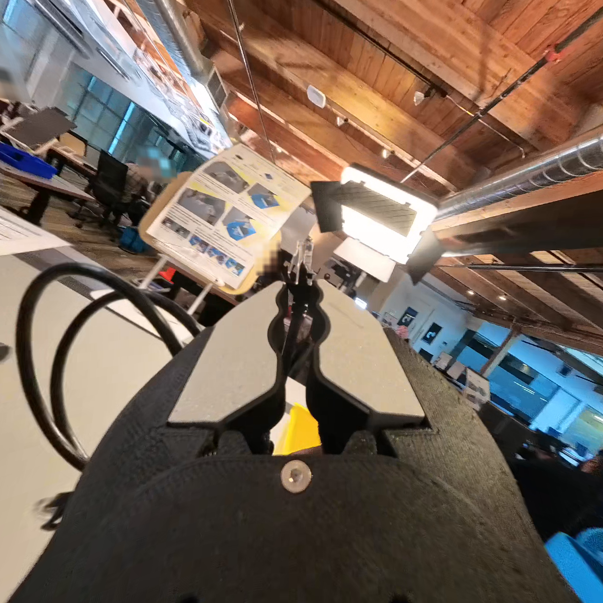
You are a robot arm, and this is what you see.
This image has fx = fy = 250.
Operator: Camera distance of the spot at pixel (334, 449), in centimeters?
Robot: Approx. 16.6 cm.
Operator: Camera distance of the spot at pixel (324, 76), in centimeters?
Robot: Approx. 307.3 cm.
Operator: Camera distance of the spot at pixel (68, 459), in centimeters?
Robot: Approx. 14.0 cm.
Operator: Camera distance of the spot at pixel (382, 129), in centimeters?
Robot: Approx. 315.2 cm.
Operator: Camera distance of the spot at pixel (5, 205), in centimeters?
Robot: Approx. 265.7 cm.
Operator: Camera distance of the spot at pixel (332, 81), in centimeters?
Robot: Approx. 307.8 cm.
